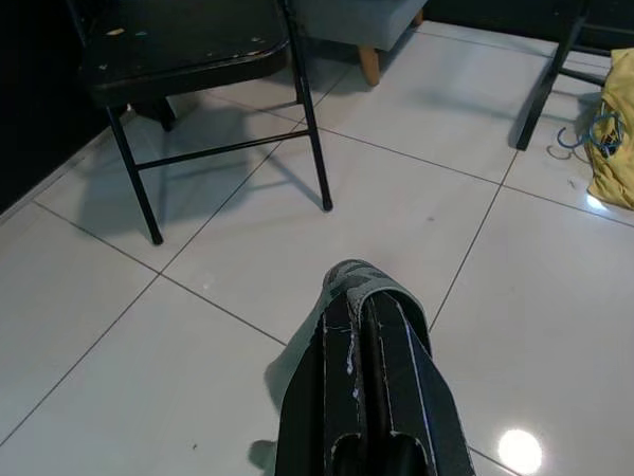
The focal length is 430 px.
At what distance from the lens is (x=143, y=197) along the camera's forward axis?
2.917ft

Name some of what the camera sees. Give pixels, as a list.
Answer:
- cloth (302, 347)

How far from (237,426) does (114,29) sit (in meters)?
0.74

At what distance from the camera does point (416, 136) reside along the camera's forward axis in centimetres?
104.5

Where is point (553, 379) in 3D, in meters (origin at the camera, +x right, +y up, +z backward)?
(0.390, -0.233, -0.702)

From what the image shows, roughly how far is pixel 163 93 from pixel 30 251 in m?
0.54

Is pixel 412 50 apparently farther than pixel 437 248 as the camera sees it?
Yes

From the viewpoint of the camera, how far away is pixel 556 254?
2.721ft

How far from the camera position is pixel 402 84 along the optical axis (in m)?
1.18

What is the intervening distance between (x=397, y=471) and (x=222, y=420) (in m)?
0.73

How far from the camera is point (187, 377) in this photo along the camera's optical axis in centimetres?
77.0

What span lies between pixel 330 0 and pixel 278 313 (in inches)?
28.71

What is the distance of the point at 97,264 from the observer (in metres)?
0.92

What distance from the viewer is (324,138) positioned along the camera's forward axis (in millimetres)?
1078

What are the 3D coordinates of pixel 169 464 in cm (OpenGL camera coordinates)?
(-23.3, -36.0, -68.8)

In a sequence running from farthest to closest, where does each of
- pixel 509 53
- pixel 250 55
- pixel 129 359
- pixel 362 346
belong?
pixel 509 53 → pixel 129 359 → pixel 250 55 → pixel 362 346

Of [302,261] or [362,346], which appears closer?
[362,346]

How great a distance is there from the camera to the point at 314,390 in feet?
0.24
